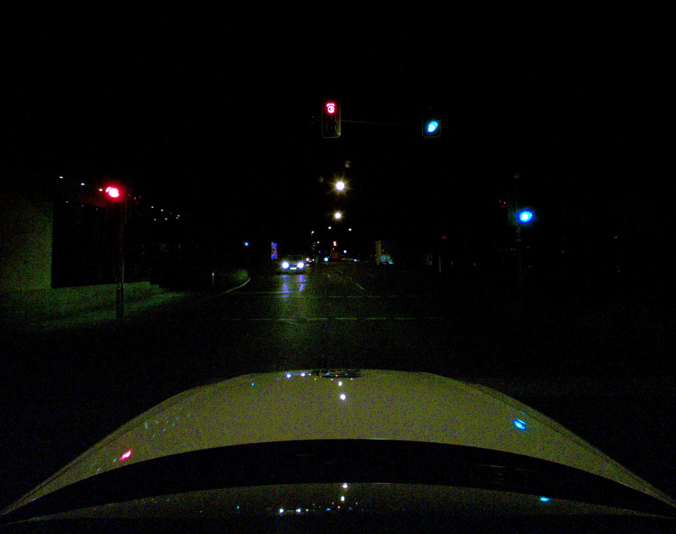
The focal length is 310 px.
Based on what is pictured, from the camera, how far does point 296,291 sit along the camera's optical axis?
12891 mm

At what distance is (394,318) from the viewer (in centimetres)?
741

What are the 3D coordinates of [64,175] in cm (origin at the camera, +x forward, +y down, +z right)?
(641, -193, -586)

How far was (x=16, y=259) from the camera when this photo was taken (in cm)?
641

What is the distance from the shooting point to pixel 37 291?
6898 millimetres

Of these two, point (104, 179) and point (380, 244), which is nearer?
point (104, 179)

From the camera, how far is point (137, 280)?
10.4 metres

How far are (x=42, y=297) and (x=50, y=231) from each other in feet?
5.05

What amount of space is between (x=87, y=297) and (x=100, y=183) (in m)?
3.20

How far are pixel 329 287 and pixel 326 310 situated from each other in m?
5.99

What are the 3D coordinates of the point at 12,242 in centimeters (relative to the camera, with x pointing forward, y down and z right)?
(631, -50, -682)

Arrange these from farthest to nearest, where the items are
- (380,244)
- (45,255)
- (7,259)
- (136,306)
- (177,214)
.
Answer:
1. (380,244)
2. (177,214)
3. (136,306)
4. (45,255)
5. (7,259)

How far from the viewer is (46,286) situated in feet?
23.2

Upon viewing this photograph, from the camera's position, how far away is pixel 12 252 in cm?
633

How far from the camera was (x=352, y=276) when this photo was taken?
73.5 ft

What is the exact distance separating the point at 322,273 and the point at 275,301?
14.7m

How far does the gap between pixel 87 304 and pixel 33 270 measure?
1.74 m

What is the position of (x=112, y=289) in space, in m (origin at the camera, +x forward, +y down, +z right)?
(9.24, 0.68, -6.82)

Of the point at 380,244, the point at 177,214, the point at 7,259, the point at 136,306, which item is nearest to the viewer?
the point at 7,259

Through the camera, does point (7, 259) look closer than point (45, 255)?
Yes

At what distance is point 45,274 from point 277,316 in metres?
5.44

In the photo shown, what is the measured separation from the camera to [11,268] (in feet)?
20.7
